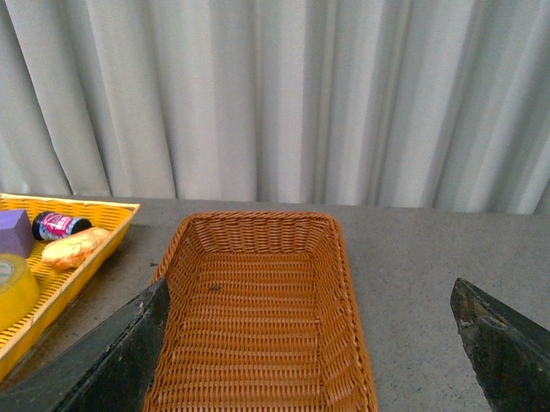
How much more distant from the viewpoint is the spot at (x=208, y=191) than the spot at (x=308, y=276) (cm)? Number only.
22.9

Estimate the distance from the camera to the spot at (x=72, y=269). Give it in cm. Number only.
50.8

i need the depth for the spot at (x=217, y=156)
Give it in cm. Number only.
66.8

